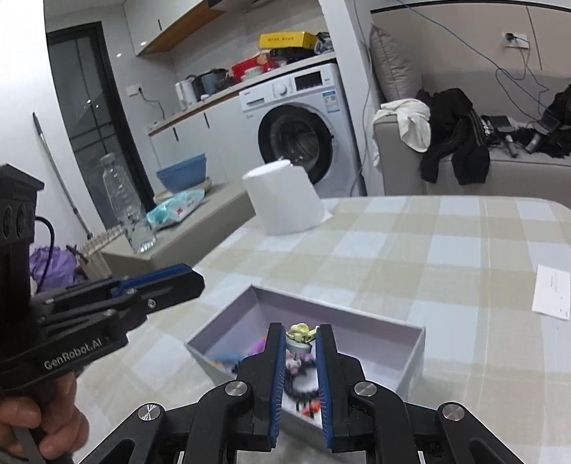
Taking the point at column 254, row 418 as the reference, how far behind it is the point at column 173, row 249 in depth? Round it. About 48 cm
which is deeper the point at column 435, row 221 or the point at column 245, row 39 The point at column 245, row 39
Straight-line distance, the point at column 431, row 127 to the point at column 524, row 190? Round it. About 46 cm
